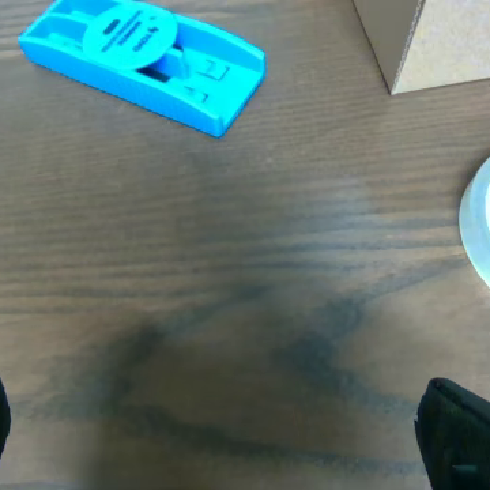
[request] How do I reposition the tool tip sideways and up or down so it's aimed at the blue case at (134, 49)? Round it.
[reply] left: 4 cm, then up: 6 cm
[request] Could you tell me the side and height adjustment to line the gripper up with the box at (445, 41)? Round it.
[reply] right: 12 cm, then up: 7 cm
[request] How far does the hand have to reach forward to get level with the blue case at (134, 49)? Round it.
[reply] 19 cm
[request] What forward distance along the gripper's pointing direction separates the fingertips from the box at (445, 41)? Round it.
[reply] 16 cm
